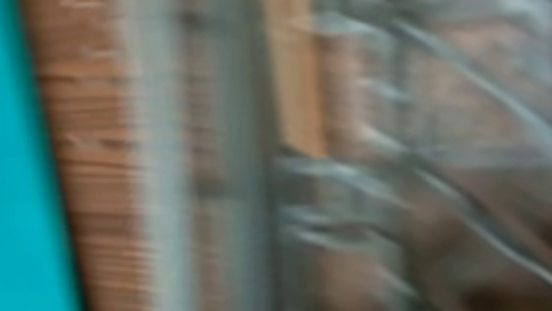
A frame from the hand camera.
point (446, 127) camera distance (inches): 10
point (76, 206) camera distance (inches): 13
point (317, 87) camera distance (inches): 11
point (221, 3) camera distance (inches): 9
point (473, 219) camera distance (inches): 10
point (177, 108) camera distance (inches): 8
